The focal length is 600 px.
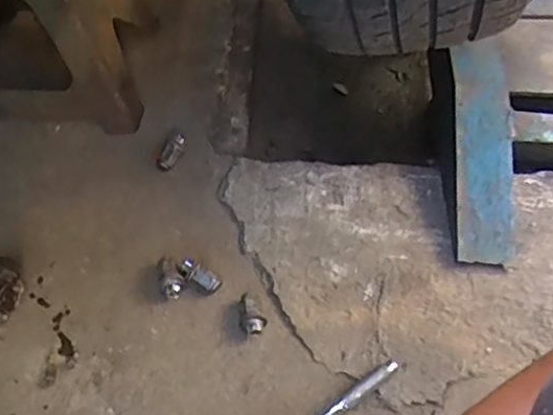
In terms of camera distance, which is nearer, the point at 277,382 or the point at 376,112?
the point at 277,382

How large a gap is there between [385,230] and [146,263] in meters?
0.280

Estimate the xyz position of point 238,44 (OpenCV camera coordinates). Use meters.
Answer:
(-0.058, -0.246, 0.924)

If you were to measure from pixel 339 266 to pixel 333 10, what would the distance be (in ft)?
0.945

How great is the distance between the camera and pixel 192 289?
0.663 meters

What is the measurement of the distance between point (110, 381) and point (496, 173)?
478 millimetres

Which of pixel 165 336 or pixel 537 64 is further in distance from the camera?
pixel 537 64

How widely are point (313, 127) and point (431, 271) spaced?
0.307 m

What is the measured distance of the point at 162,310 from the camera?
2.139 ft

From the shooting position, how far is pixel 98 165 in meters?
0.761

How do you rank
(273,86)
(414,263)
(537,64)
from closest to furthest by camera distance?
(414,263) → (537,64) → (273,86)

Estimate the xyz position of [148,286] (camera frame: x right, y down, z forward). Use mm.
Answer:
(-145, 90, 670)

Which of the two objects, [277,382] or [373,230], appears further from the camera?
[373,230]

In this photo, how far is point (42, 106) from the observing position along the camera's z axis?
78.3cm

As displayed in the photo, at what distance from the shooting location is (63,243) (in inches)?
27.35

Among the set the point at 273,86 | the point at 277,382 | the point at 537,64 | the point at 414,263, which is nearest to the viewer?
the point at 277,382

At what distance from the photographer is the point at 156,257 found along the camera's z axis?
27.27 inches

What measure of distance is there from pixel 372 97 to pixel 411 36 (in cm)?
40.0

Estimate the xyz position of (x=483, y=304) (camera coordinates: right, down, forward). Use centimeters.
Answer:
(21.8, 10.4, 65.4)

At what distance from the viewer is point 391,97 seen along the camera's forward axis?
37.06 inches

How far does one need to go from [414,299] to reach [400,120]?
342mm

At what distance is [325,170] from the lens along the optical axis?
2.507ft

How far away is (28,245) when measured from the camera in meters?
0.693
